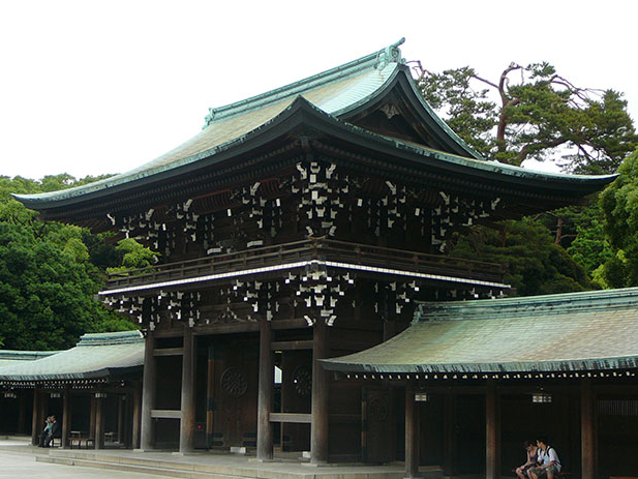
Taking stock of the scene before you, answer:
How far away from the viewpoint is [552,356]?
789 inches

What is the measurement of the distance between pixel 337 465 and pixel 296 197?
7931 mm

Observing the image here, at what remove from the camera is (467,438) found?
25486mm

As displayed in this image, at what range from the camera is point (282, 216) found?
2812 cm

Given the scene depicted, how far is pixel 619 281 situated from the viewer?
3968 cm

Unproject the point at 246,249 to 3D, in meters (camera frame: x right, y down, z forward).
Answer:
(-2.30, 0.33, 28.37)

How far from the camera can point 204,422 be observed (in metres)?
33.1

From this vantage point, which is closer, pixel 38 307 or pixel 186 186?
pixel 186 186

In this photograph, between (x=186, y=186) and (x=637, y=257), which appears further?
(x=637, y=257)

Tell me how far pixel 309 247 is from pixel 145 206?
908 cm

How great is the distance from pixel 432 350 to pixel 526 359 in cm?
389

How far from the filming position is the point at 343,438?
26.2 metres

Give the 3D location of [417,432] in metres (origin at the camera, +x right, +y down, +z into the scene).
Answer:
(2.64, 5.20, 24.10)

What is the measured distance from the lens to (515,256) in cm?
4685

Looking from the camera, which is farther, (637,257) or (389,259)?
(637,257)

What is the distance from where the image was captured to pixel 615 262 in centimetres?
3987

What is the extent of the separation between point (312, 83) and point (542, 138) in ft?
81.9

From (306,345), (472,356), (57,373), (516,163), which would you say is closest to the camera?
(472,356)

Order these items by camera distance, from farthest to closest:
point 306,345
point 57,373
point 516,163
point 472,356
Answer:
1. point 516,163
2. point 57,373
3. point 306,345
4. point 472,356

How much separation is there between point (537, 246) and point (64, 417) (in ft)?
82.8

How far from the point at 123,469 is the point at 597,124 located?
37.3 meters

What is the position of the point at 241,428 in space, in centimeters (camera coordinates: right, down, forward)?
(-282, 688, 3245)

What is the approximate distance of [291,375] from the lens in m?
29.4
